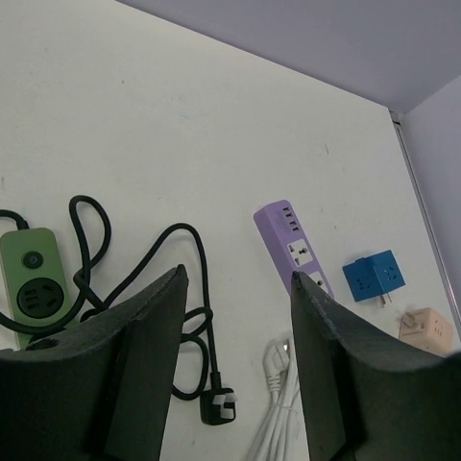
range to the green power strip at pixel [34, 274] from gripper tips	26.6 centimetres
the purple power strip at pixel [280, 230] side-to-side offset	right 4.0 centimetres
the blue plug sideways distance from gripper	right 17.9 centimetres
range to the blue plug	55.1 centimetres
